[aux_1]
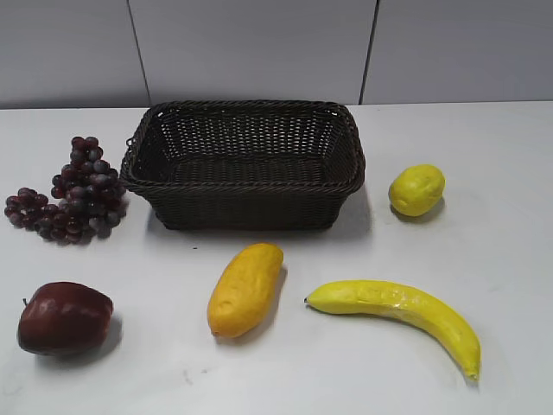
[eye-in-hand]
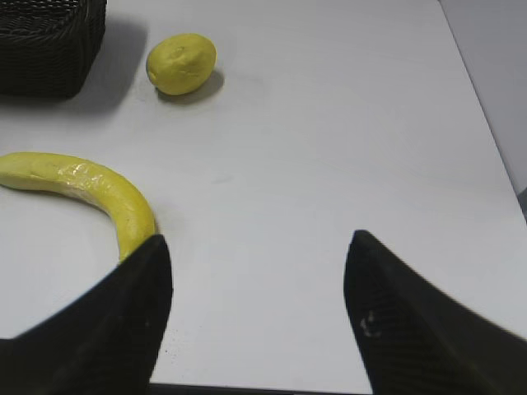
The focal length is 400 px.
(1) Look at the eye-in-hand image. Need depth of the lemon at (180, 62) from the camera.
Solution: roughly 0.469 m
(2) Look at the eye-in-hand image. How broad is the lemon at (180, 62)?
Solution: roughly 0.088 m
